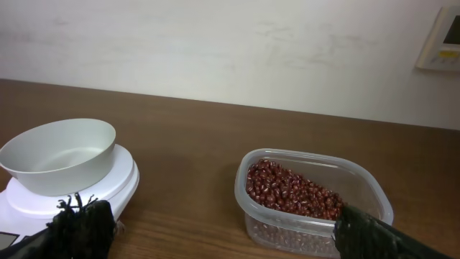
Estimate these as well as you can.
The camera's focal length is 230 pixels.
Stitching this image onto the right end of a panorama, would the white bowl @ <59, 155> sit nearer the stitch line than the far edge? Yes.
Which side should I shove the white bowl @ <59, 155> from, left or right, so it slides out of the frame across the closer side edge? Right.
